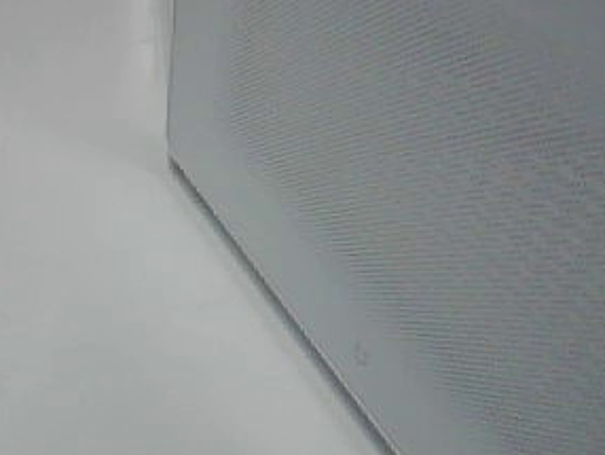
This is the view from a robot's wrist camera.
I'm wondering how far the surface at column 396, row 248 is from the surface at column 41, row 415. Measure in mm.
168 mm
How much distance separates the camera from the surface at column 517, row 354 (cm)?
34.3 cm
